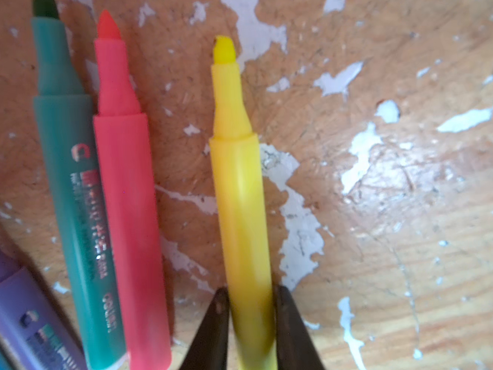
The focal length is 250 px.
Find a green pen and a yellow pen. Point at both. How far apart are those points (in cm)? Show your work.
Green pen: pixel (62, 103), depth: about 7.4 cm
Yellow pen: pixel (233, 141), depth: about 7.1 cm
Offset in the image plane: about 5.2 cm
Depth offset = 7.4 - 7.1 = 0.3 cm
Straight-line distance = sqrt(offset in the image plane^2 + depth offset^2) = sqrt(5.2^2 + 0.3^2) = 5.2 cm
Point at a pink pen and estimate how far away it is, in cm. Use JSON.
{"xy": [119, 123], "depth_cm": 7.4}
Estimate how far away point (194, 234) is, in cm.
9.4
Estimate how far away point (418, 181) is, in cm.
8.3
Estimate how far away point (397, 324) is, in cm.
9.6
